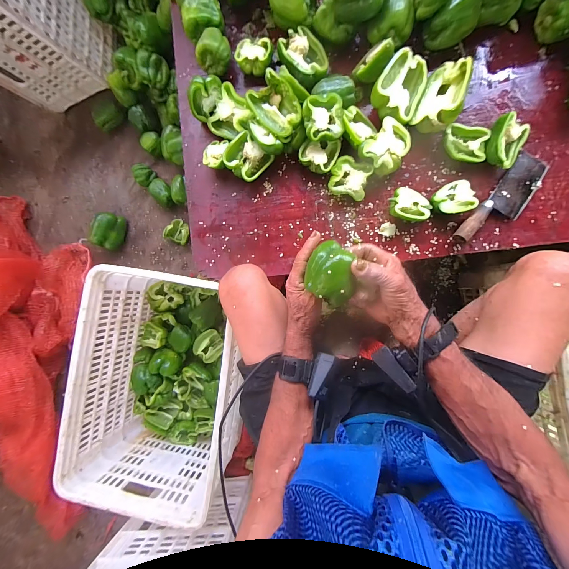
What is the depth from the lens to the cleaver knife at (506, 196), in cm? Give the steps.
Edge pixels: (536, 157), (465, 242)
Actual span parallel to the image plane ≈ 20.8 cm
Apparent span = √((536 − 465)² + (242 − 157)²) = 111 px
Focal length ≈ 260 px
Depth = focal length × actual span / apparent span = 260 × 20.8 / 111 = 48.7 cm
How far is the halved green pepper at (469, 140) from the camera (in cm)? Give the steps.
Edge pixels: (443, 138), (490, 138)
Actual span parallel to the image plane ≈ 8.9 cm
Apparent span = 490 − 443 = 47 px
Depth = focal length × actual span / apparent span = 260 × 8.9 / 47 = 49.2 cm
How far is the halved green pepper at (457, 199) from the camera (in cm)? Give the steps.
Edge pixels: (431, 200), (479, 200)
Actual span parallel to the image plane ≈ 9.5 cm
Apparent span = 479 − 431 = 48 px
Depth = focal length × actual span / apparent span = 260 × 9.5 / 48 = 51.5 cm
